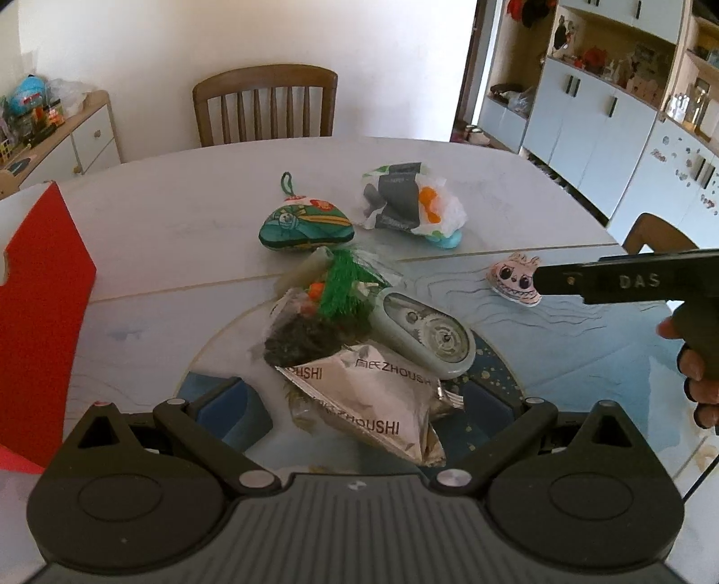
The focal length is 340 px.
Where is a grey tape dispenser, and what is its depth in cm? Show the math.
Position in the image: (427, 333)
Endpoints: (371, 302), (472, 363)
Span in the image = √((472 - 371)² + (363 - 302)²) = 118 px
Real span ≈ 7.8 cm
Depth = focal length × real span / span in the image = 340 × 7.8 / 118 = 22.5 cm
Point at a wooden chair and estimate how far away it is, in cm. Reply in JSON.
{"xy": [267, 77], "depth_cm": 81.9}
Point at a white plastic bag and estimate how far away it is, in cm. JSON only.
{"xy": [411, 198], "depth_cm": 27.8}
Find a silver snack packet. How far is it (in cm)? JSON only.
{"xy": [373, 400], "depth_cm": 15.4}
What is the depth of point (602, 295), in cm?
14.6
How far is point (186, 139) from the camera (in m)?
0.94
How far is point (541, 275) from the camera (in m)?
0.19
